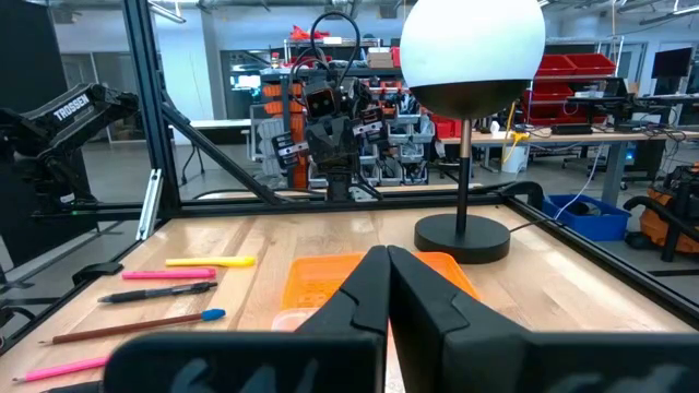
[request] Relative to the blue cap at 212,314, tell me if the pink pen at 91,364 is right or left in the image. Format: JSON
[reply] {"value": "left"}
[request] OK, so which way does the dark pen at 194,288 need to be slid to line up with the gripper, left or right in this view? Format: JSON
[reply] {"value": "right"}
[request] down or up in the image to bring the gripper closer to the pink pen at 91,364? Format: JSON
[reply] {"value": "down"}
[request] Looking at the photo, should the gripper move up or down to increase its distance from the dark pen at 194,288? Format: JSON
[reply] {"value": "up"}
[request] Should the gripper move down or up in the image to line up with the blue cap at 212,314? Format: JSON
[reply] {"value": "down"}
